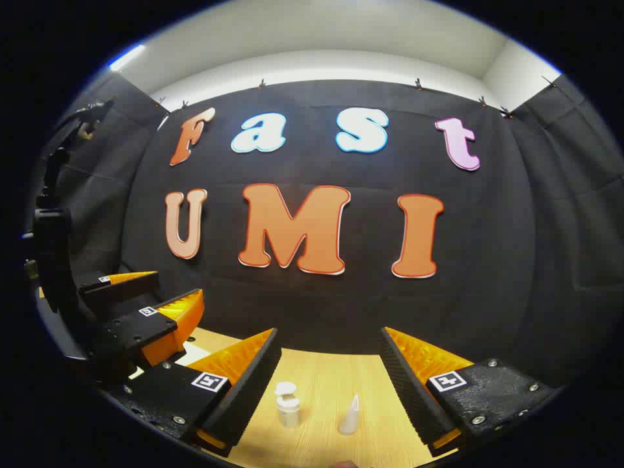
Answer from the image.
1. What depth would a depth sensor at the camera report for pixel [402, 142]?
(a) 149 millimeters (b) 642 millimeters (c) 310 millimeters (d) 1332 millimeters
(b) 642 millimeters
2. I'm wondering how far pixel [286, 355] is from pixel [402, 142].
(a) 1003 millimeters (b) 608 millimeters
(a) 1003 millimeters
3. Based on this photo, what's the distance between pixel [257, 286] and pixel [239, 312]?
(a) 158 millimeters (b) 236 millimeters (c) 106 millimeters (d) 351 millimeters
(a) 158 millimeters
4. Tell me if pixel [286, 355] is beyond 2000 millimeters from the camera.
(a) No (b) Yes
(a) No
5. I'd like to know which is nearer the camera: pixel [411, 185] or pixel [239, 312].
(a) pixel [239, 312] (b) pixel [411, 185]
(b) pixel [411, 185]
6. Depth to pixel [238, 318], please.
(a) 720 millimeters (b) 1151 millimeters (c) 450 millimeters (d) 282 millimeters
(a) 720 millimeters
